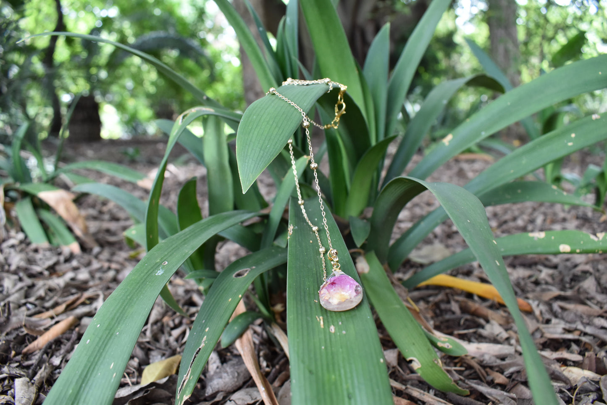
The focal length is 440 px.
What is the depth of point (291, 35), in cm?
43.6
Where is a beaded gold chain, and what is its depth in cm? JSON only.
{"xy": [339, 280], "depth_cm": 27.5}
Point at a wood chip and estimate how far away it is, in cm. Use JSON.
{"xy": [51, 335], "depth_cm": 40.7}
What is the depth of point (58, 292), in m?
0.481
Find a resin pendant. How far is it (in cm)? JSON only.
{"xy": [340, 292], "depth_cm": 27.1}
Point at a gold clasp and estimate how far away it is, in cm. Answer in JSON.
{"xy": [338, 110], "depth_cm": 34.9}
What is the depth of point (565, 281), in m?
0.509
